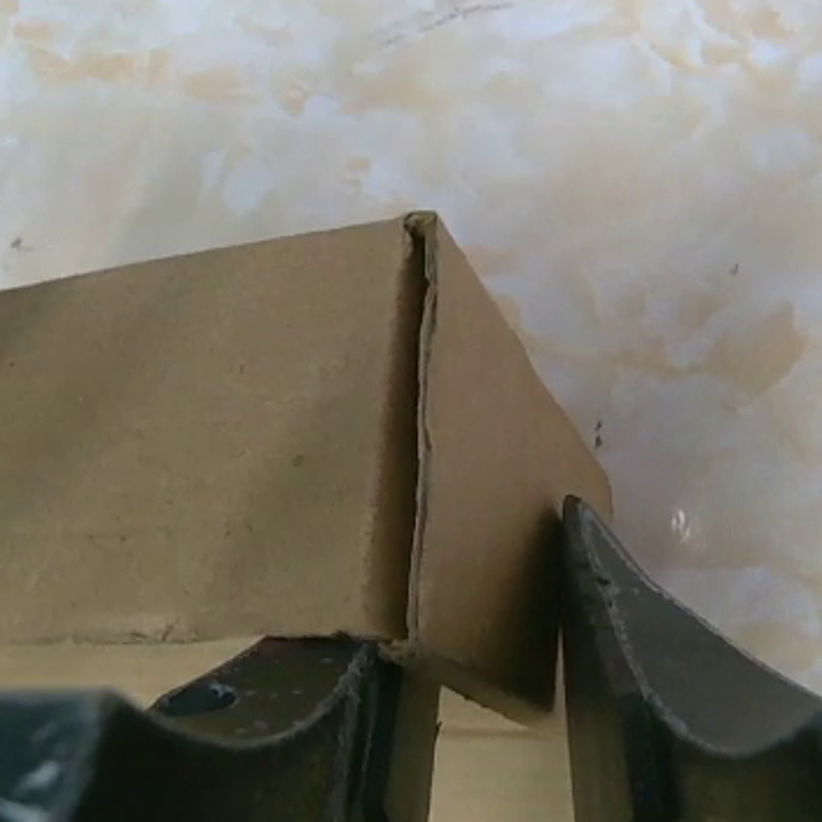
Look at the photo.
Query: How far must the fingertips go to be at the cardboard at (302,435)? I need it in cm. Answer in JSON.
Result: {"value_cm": 5}
